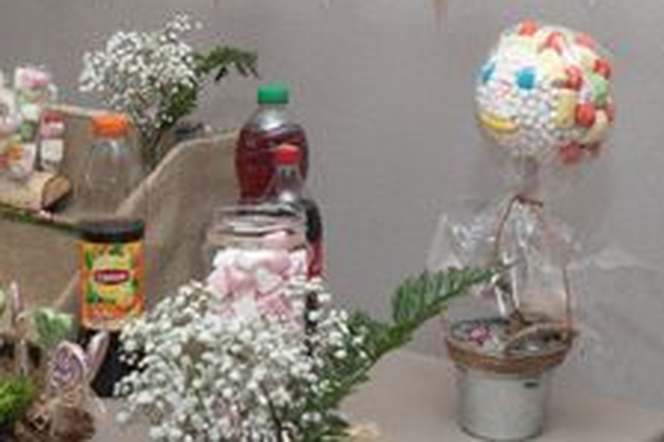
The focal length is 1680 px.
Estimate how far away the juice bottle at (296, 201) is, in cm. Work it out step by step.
Opposite edges: (277, 144), (318, 279)
True size ≈ 19.9 cm
Size in the image = √((318 − 277)² + (279 − 144)²) = 141 px
Depth = focal length × true size ÷ size in the image = 1680 × 19.9 ÷ 141 = 237.1 cm
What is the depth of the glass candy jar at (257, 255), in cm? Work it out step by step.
Opposite edges: (281, 206), (281, 320)
True size ≈ 11.6 cm
Size in the image = 320 − 206 = 114 px
Depth = focal length × true size ÷ size in the image = 1680 × 11.6 ÷ 114 = 170.9 cm
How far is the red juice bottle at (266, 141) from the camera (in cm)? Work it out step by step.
Opposite edges: (267, 83), (267, 199)
True size ≈ 17.5 cm
Size in the image = 199 − 83 = 116 px
Depth = focal length × true size ÷ size in the image = 1680 × 17.5 ÷ 116 = 253.4 cm
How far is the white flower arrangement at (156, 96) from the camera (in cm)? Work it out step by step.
Opposite edges: (143, 153), (257, 56)
True size ≈ 24.0 cm
Size in the image = √((257 − 143)² + (153 − 56)²) = 150 px
Depth = focal length × true size ÷ size in the image = 1680 × 24.0 ÷ 150 = 268.8 cm
